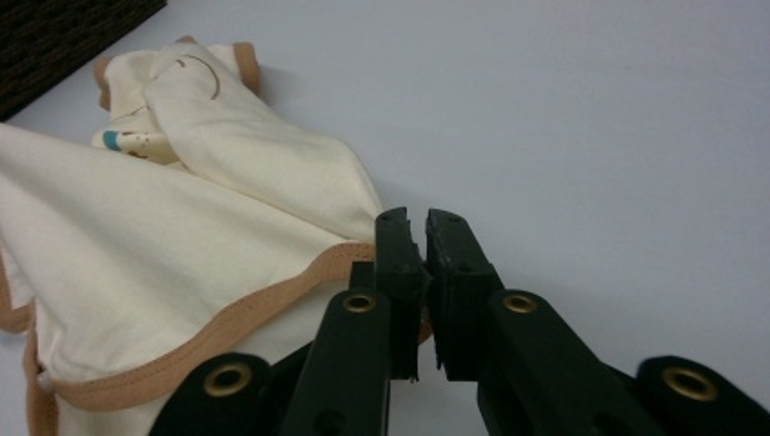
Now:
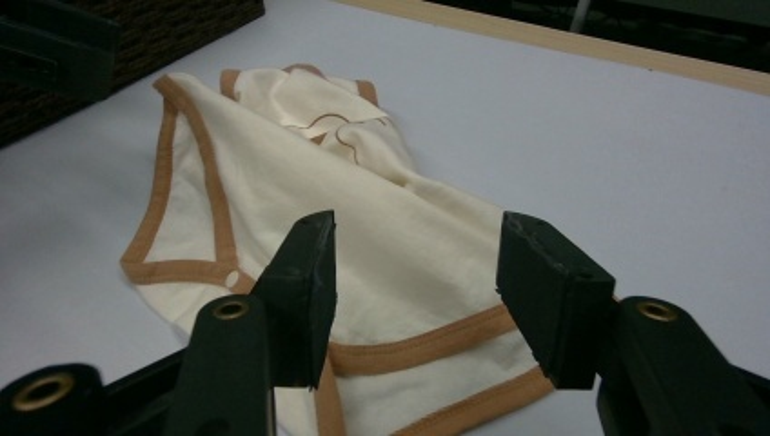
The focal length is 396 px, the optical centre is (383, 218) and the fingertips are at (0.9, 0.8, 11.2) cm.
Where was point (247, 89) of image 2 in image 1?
[118, 74]
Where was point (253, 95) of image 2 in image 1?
[124, 79]
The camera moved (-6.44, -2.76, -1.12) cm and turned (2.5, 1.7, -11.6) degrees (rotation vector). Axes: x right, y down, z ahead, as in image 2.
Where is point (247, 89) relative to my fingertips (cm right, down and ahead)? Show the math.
Match in image 1: (118, 74)
Lens distortion: small
Without the rotation = (118, 74) rotated by (-2.5, -1.7, 11.6) degrees = (139, 39)
Parallax in x = 139 - 247 = -108 px
Pixels from centre = 139 - 383 = -244 px
Depth = (focal length * move right - pixels from centre * move ahead) / parallax = (396 * (-6.44) - (-244) * (-1.12)) / (-108) = (-2550.24 - 273.28) / (-108) = -2823.52 / (-108) = 26.1 cm
Right of the camera = (x - centre x) * depth / focal length = (247 - 383) * 26.1 / 396 = -9.0 cm
Down from the camera = (y - centre y) * depth / focal length = (89 - 218) * 26.1 / 396 = -8.5 cm
Offset = (right, down, depth) - fingertips = (-9.0, -8.5, 26.1) - (0.9, 0.8, 11.2) = (-9.9, -9.3, 14.9) cm
Is that point where the fingertips would close? no
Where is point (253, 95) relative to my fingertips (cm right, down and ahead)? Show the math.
Match in image 1: (124, 79)
Lens distortion: small
Without the rotation = (124, 79) rotated by (-2.5, -1.7, 11.6) degrees = (143, 45)
Parallax in x = 143 - 253 = -110 px
Pixels from centre = 143 - 383 = -240 px
Depth = (focal length * move right - pixels from centre * move ahead) / parallax = (396 * (-6.44) - (-240) * (-1.12)) / (-110) = (-2550.24 - 268.8) / (-110) = -2819.04 / (-110) = 25.6 cm
Right of the camera = (x - centre x) * depth / focal length = (253 - 383) * 25.6 / 396 = -8.4 cm
Down from the camera = (y - centre y) * depth / focal length = (95 - 218) * 25.6 / 396 = -8.0 cm
Offset = (right, down, depth) - fingertips = (-8.4, -8.0, 25.6) - (0.9, 0.8, 11.2) = (-9.3, -8.8, 14.4) cm
Is that point where the fingertips would close? no
